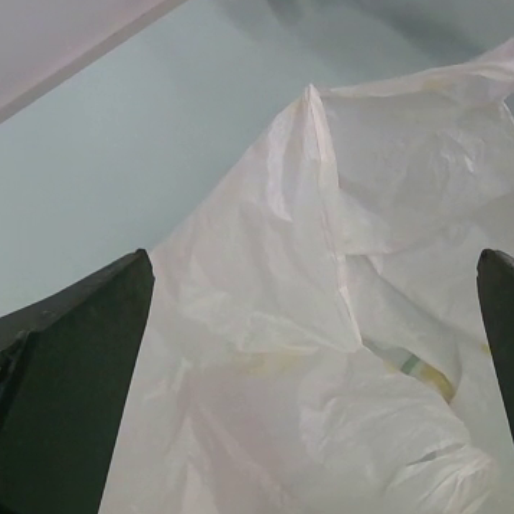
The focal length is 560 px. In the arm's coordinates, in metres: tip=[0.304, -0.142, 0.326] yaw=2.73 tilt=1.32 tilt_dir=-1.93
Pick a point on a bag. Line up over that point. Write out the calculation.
Bag: pixel (267, 428)
Where the gripper would land: (379, 379)
Error right in the picture ≈ -0.068 m
Error up in the picture ≈ -0.030 m
Picture right, in the arm's axes = (cos(yaw), sin(yaw)) = (cos(2.73), sin(2.73)) = (-0.916, 0.400)
Picture up, in the arm's axes = (-sin(yaw), cos(yaw)) = (-0.400, -0.916)
Move = error right · picture right + error up · picture up = -0.068 · (-0.916, 0.400) + (-0.030) · (-0.400, -0.916) = (0.074, 0.000) m
New position = tip + move = (0.304, -0.142) + (0.074, 0.000) = (0.378, -0.142) m
Length of the move = √(0.074² + 0.000²) = 0.074 m
Lined up already (within 0.02 m)? 0.074 ≥ 0.02, so no
